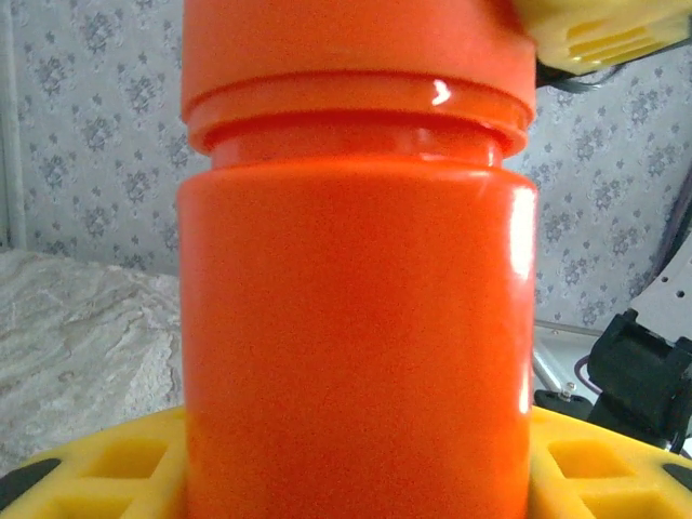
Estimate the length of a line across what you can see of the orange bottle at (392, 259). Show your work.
True size: about 4.5 cm
Opposite edges: (181, 259), (534, 259)
Apparent size = 534 - 181 = 353 px
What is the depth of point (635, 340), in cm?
36.1
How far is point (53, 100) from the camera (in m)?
0.57
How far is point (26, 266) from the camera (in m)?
0.53
